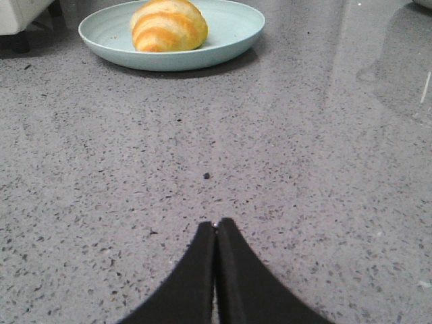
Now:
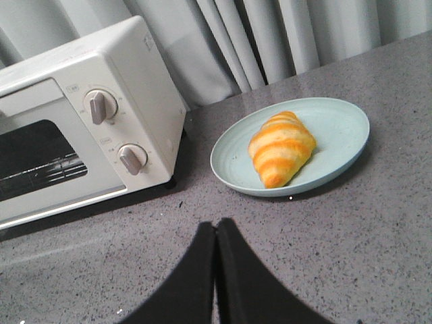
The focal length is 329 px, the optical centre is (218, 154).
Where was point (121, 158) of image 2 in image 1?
out of view
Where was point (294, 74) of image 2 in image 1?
out of view
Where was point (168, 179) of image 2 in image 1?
[15, 31]
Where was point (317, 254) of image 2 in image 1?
[179, 120]
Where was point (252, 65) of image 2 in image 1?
out of view
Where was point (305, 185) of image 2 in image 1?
[185, 57]
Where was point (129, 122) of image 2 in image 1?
out of view
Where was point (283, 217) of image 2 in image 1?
[151, 90]
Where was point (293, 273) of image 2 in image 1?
[145, 133]
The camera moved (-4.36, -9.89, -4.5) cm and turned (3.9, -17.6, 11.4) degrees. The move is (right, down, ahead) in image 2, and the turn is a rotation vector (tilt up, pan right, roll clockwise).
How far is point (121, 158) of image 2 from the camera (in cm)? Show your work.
Match in image 1: out of view, so can't triangulate
Depth by eye ≈ 39.6 cm
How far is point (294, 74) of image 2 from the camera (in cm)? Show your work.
Match in image 1: out of view, so can't triangulate
Depth by eye ≈ 65.9 cm
